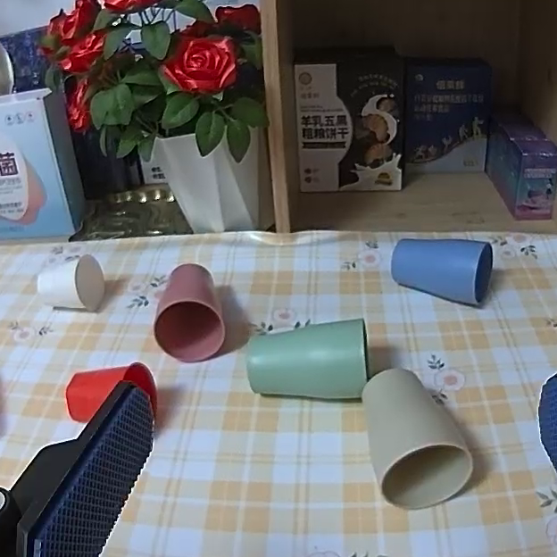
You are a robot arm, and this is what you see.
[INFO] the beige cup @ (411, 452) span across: 65 millimeters.
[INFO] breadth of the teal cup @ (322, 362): 62 millimeters.
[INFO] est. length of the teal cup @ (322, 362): 105 millimeters.
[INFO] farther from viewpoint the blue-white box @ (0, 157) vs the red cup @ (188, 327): The blue-white box.
